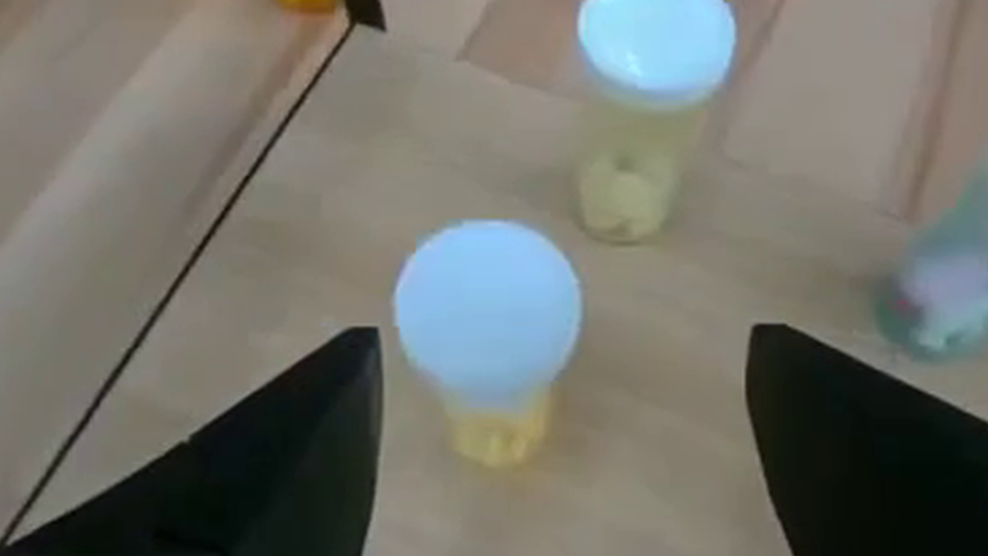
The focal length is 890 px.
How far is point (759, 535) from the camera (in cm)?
16.8
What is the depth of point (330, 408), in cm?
8.1
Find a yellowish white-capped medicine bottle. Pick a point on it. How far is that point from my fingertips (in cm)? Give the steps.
Where the fingertips would meet: at (586, 373), depth ≈ 10.9 cm
Yellowish white-capped medicine bottle: at (487, 344), depth ≈ 12.1 cm
Ahead = object depth − fingertip depth = 12.1 − 10.9 = 1.2 cm
Right of the fingertips ≈ -1.2 cm
Down from the fingertips ≈ -0.2 cm
Distance = √(ahead² + right² + down²) = √(1.2² + (-1.2)² + (-0.2)²) = 1.7 cm
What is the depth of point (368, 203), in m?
0.202
